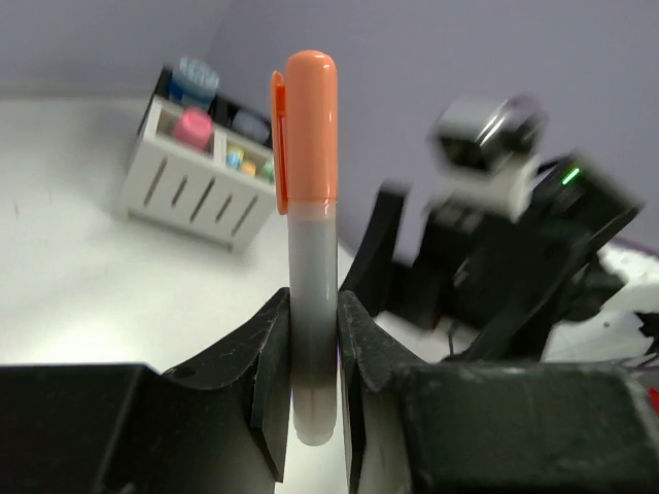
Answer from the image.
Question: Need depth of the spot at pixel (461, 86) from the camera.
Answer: 27 in.

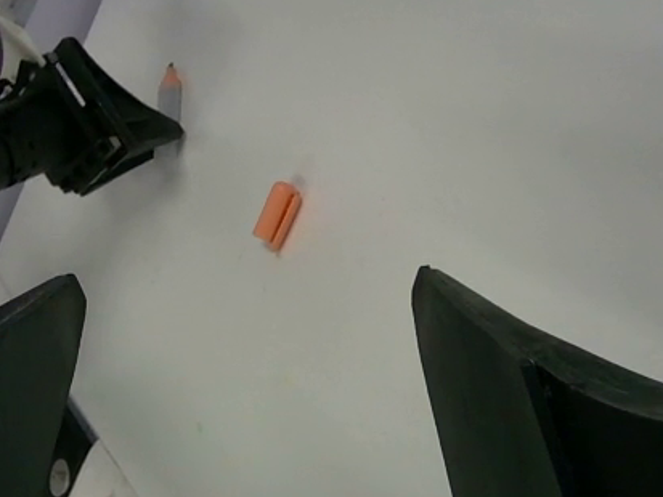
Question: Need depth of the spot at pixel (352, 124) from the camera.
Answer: 16 in.

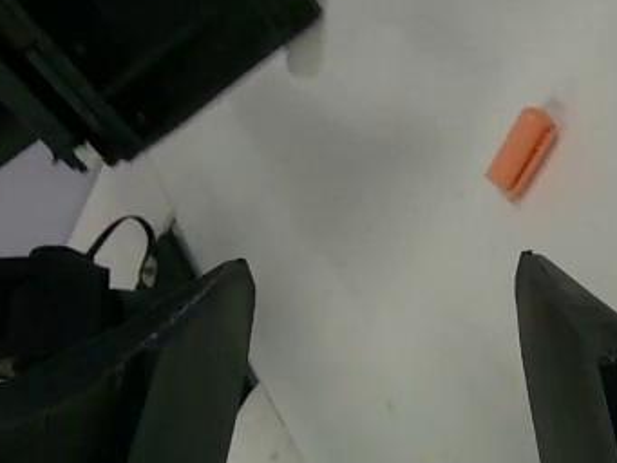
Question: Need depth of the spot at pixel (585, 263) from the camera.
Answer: 12 in.

